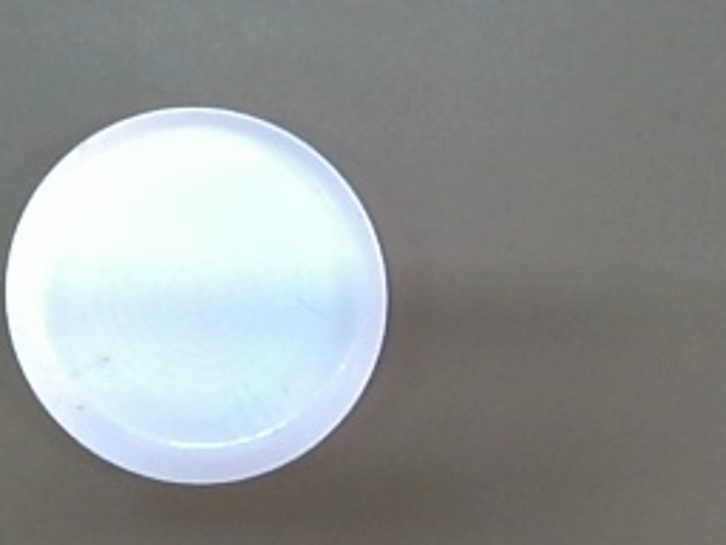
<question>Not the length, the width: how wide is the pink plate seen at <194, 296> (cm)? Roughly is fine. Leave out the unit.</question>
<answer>19</answer>
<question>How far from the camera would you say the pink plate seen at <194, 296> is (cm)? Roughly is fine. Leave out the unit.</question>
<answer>54</answer>
